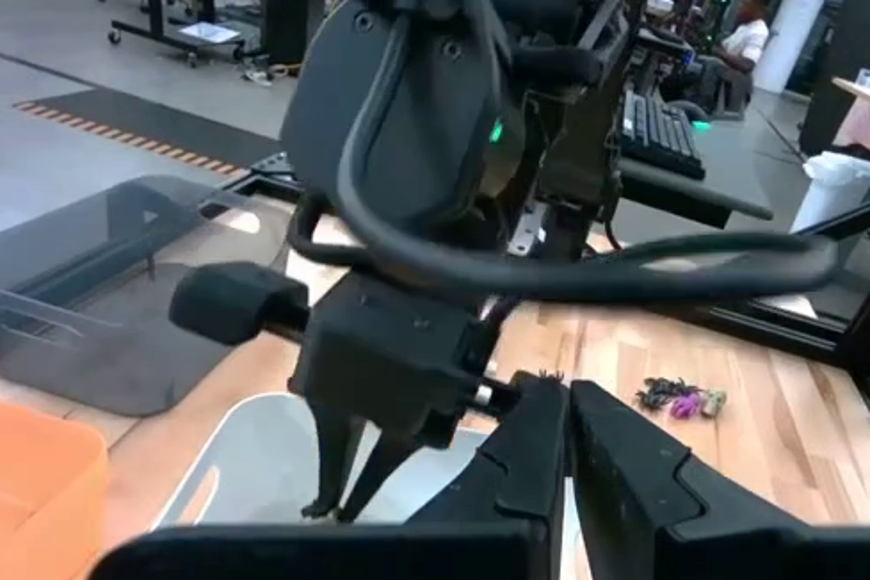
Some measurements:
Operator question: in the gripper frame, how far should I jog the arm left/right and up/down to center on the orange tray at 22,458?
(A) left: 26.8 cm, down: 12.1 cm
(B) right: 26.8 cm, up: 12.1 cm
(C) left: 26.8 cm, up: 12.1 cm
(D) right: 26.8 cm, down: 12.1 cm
(A)
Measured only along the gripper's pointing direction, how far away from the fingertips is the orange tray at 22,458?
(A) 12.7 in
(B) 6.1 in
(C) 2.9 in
(B)
